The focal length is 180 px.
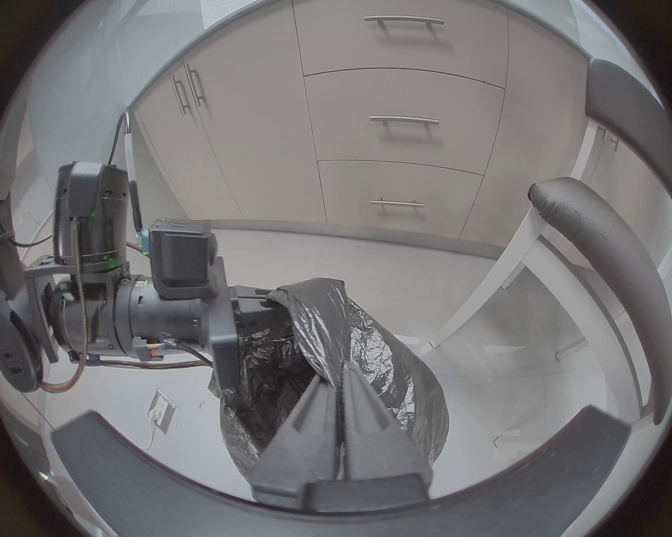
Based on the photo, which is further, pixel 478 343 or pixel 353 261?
pixel 353 261

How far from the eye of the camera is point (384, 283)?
0.576 metres

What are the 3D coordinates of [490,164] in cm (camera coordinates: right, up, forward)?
(39.3, 26.4, 33.2)

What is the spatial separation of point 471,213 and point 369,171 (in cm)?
32.8

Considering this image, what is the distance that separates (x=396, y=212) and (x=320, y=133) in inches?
12.33

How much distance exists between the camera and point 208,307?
92mm

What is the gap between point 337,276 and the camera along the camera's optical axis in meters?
0.616

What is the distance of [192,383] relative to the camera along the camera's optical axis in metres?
0.402

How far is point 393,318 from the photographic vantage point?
0.495 metres

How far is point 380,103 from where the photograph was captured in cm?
31.3

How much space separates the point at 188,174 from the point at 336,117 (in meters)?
0.649

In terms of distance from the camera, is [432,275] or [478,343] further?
[432,275]

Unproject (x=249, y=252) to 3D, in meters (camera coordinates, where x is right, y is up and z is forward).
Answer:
(-0.376, 0.071, 0.738)

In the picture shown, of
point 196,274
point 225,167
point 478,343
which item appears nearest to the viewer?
point 196,274

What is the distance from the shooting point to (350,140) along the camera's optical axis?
397 mm

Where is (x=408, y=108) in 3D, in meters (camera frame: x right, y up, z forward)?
(0.162, 0.359, 0.305)

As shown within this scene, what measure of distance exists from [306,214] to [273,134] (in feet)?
0.921

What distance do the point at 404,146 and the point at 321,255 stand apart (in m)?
0.454

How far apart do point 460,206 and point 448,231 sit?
95 millimetres

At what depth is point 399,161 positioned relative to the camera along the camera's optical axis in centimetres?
41.0

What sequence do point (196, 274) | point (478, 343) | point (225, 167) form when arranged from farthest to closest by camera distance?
point (225, 167) > point (478, 343) > point (196, 274)

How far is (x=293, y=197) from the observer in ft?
1.882

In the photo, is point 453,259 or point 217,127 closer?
point 217,127
